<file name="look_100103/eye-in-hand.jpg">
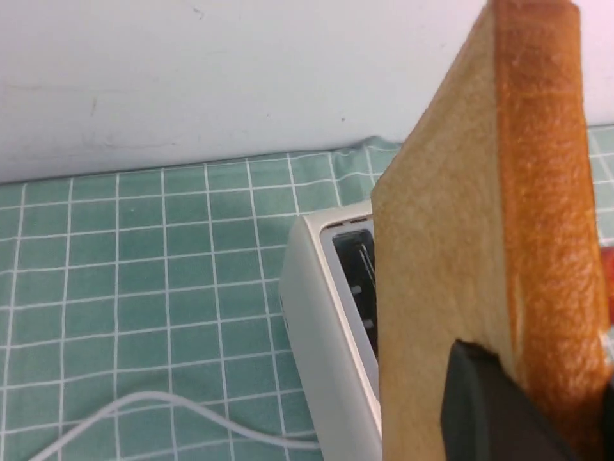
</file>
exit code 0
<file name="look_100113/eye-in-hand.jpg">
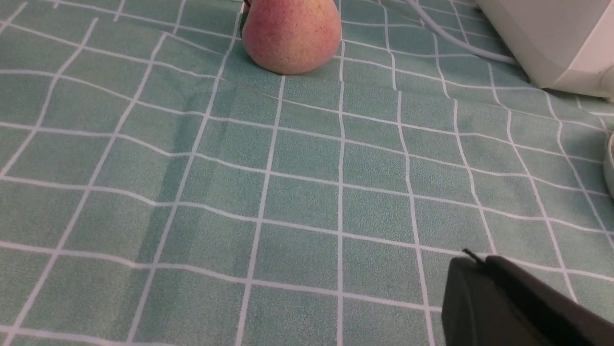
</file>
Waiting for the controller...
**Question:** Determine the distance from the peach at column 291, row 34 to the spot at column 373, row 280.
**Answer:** Around 183 mm

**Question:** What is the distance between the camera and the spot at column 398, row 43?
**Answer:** Around 424 mm

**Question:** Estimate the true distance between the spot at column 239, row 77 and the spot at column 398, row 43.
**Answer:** Around 181 mm

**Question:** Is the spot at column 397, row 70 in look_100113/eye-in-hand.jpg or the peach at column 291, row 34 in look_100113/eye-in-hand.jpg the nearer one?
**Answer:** The peach at column 291, row 34 in look_100113/eye-in-hand.jpg

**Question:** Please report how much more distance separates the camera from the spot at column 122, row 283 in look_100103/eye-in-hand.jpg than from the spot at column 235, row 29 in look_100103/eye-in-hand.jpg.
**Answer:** Around 80 mm

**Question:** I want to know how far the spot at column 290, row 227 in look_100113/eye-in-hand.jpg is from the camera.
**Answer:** Around 240 mm

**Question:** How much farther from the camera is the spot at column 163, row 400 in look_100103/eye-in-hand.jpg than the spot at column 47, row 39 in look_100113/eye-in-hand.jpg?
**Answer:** 205 mm

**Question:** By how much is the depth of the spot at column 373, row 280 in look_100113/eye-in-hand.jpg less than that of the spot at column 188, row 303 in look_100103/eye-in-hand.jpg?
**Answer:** 319 mm

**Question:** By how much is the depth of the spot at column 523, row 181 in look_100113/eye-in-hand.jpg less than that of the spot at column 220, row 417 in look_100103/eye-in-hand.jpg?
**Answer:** 174 mm

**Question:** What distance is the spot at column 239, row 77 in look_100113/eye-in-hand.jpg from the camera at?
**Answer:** Around 322 mm

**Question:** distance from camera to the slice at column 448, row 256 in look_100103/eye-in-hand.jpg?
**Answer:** Around 128 mm

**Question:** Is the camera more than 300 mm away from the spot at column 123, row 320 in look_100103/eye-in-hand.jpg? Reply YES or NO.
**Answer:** YES

